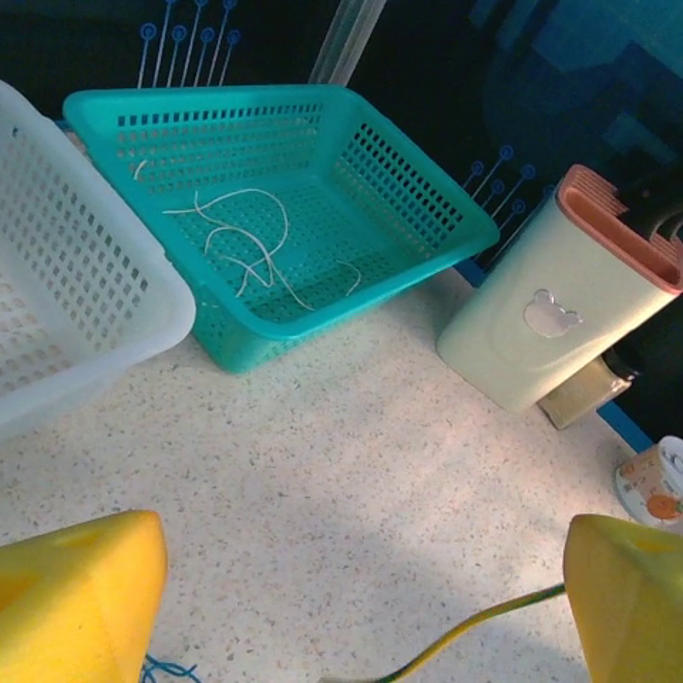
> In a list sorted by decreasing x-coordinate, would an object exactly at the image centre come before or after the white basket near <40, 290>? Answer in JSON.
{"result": "before"}
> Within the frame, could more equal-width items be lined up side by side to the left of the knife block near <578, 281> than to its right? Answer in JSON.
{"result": "yes"}
